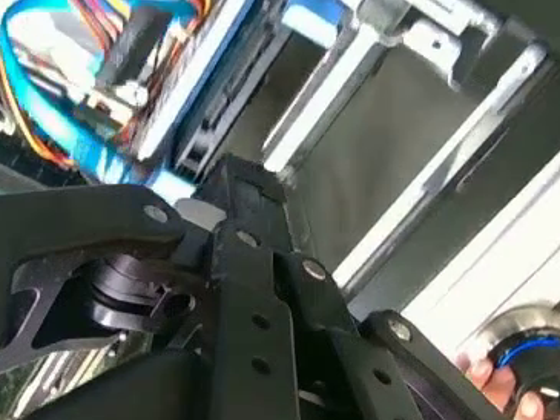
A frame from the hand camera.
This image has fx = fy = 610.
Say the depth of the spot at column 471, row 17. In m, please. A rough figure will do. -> Depth: 0.17 m.
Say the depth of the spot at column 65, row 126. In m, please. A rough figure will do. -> Depth: 0.16 m.
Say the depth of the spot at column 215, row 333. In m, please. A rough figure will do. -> Depth: 0.08 m.
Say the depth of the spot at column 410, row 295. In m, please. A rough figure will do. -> Depth: 0.21 m.
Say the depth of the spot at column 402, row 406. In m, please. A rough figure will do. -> Depth: 0.09 m.
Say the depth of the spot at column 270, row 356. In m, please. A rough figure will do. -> Depth: 0.08 m.
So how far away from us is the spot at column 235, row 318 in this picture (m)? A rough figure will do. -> It's 0.09 m away.
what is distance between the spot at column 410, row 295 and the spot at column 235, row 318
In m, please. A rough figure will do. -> Around 0.14 m, point to point.
